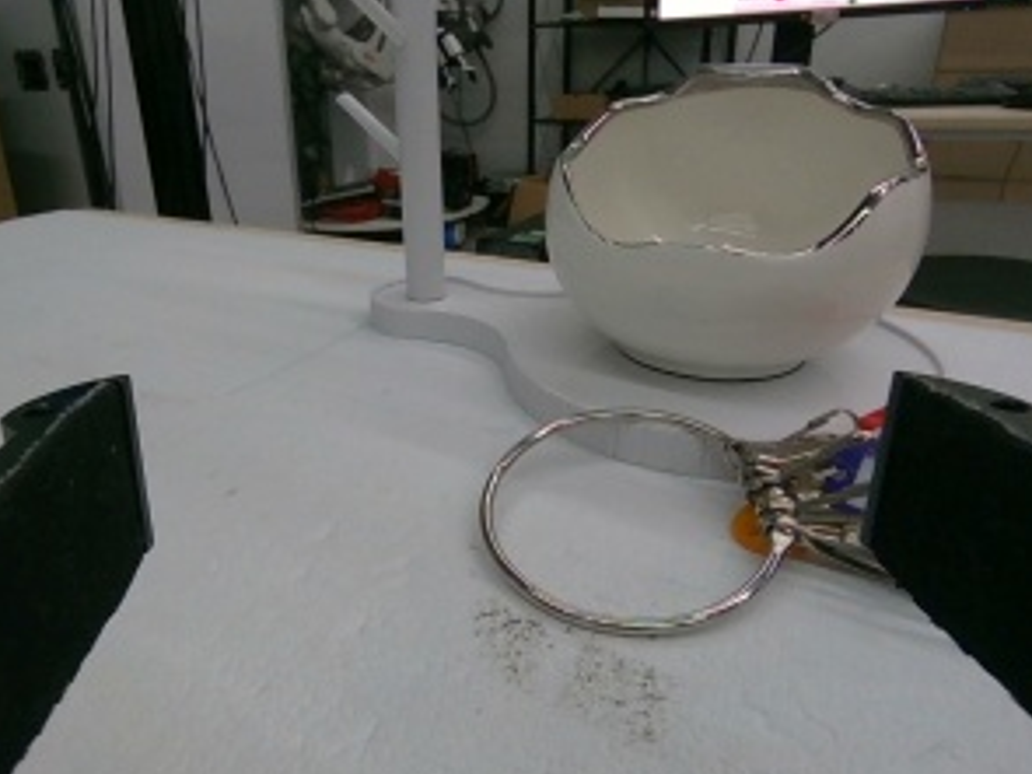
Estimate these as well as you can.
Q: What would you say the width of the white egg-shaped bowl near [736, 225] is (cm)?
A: 12.7 centimetres
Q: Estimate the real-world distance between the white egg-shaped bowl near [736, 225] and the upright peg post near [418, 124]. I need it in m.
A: 0.149 metres
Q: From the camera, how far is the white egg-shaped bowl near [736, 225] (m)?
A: 0.329 metres
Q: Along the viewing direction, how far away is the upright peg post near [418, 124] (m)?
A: 0.350 metres
